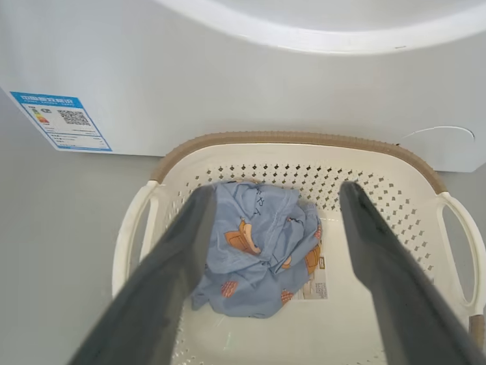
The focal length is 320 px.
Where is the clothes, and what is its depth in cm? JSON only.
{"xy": [256, 261], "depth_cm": 32.7}
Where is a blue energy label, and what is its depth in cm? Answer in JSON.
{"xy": [60, 122], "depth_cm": 32.9}
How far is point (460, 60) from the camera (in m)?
0.27
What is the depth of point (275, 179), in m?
0.36
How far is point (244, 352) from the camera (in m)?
0.32
